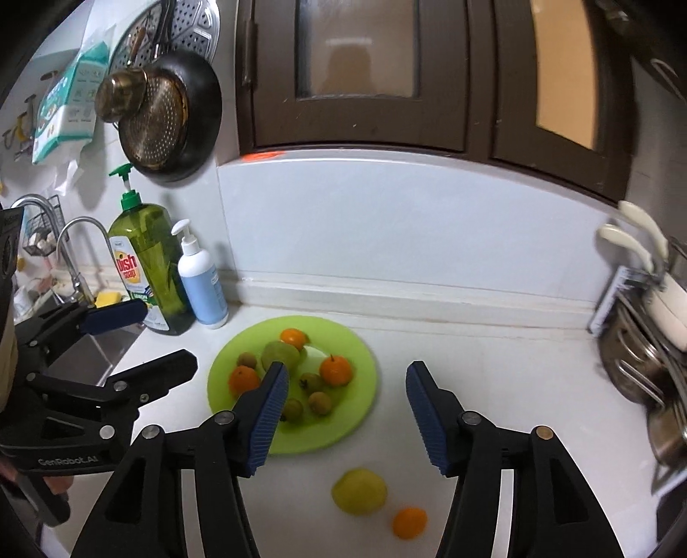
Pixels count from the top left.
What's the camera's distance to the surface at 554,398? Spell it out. twenty-eight centimetres
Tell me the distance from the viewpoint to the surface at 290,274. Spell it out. forty-three centimetres
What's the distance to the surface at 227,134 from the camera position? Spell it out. thirty-three centimetres
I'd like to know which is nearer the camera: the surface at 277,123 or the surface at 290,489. the surface at 290,489
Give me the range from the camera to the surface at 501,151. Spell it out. thirty-two centimetres
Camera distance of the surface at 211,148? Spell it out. thirty centimetres
